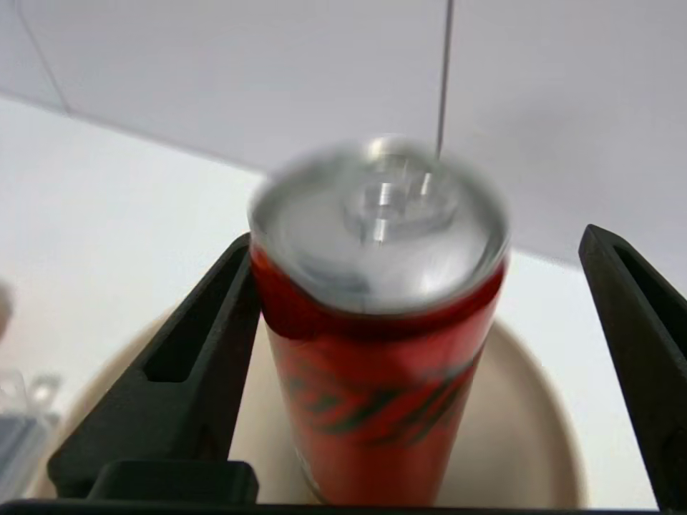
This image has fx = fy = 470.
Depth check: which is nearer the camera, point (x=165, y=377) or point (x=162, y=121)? Should be point (x=165, y=377).
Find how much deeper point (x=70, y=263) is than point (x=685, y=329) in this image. It's 26.8 cm farther away.
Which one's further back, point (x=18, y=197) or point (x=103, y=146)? Point (x=103, y=146) sits farther back.
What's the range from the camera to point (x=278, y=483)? Its depth is about 22.1 cm.
